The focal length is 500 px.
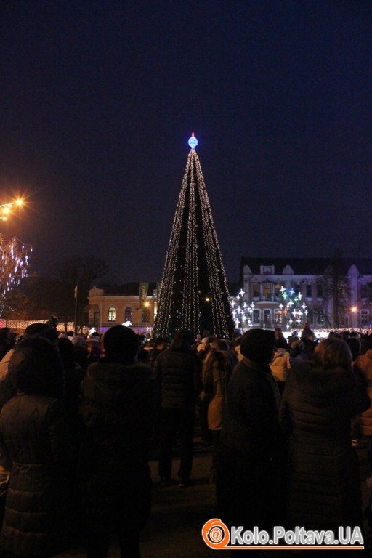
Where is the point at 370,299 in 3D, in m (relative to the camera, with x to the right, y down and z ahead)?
(24.03, 2.69, 64.38)

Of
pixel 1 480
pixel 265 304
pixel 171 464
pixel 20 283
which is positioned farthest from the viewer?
pixel 265 304

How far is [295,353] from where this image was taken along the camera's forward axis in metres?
11.4

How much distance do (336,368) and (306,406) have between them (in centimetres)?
38

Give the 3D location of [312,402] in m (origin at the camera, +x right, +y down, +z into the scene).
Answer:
(0.99, 0.97, 3.87)

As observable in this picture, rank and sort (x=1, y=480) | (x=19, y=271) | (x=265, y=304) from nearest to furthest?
(x=1, y=480), (x=19, y=271), (x=265, y=304)

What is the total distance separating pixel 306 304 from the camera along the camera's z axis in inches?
2611

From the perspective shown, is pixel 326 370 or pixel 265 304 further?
pixel 265 304

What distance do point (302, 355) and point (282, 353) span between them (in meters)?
1.19

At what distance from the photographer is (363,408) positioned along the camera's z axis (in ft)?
12.7

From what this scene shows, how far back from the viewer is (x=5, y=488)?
446 cm

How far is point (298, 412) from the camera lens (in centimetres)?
395

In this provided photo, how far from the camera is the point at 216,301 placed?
24.8 m

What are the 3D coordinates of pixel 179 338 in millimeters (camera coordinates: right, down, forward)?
(-106, 922, 7621)

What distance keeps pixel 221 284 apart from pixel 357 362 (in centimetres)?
1764

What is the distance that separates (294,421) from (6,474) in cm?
260

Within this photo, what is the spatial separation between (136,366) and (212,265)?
70.3 ft

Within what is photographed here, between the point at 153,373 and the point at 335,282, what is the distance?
2314 inches

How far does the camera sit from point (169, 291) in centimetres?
2508

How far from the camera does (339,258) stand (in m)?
59.8

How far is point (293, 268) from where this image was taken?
69.8 m

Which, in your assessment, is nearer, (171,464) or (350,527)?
(350,527)
